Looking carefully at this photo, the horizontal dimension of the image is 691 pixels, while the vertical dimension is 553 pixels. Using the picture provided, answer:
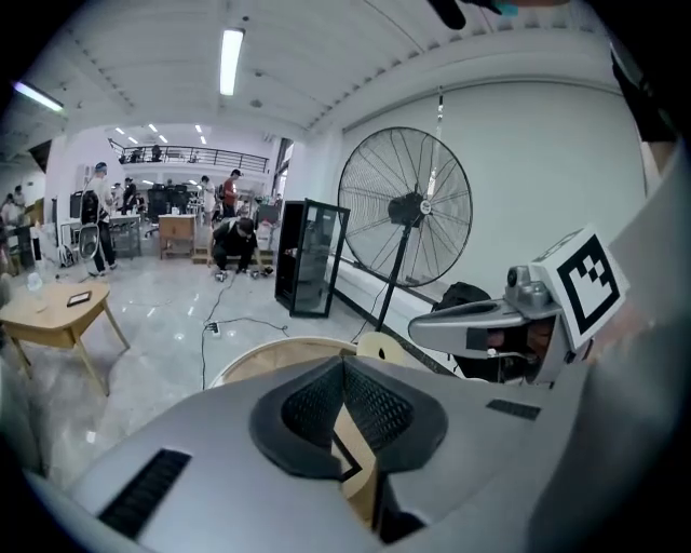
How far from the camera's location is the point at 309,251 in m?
1.380

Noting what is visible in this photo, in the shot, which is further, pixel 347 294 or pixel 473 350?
pixel 347 294

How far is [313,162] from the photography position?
2641mm

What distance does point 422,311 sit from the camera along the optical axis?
4.463 ft

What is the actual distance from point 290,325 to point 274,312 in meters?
0.259

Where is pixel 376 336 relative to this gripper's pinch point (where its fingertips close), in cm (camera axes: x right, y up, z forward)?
(10.8, -16.4, 45.6)

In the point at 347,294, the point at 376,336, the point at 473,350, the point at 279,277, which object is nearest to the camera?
the point at 473,350

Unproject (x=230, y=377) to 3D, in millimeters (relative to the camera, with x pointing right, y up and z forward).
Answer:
(-341, -304, 385)

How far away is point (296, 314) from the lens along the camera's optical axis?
154.1 cm

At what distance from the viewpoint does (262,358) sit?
0.516 metres

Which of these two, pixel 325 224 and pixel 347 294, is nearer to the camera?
pixel 325 224

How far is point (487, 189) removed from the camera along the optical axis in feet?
3.031

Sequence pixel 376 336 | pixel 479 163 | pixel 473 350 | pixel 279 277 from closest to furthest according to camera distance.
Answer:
pixel 473 350 → pixel 376 336 → pixel 479 163 → pixel 279 277

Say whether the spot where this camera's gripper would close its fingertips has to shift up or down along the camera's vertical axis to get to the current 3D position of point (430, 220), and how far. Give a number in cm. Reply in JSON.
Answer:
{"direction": "up", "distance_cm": 33.7}

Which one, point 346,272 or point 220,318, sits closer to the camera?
point 220,318

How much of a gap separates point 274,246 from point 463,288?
335.9 centimetres

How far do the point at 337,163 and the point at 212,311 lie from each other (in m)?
2.730

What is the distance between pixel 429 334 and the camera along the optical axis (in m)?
0.128

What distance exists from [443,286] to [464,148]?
1236 millimetres

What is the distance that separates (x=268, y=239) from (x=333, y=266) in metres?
2.309

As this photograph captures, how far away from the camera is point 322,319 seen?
1.635 m

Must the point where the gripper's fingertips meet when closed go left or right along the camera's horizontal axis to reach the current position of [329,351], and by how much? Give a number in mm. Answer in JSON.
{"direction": "left", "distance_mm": 68}

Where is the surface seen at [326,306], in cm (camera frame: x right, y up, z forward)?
(-18.0, -30.2, 163.7)

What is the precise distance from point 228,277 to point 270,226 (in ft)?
5.162

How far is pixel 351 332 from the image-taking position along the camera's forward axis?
5.023 feet

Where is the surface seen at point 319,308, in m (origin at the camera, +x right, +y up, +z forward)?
(-0.266, -0.335, 1.685)

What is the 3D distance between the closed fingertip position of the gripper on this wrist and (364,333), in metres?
1.547
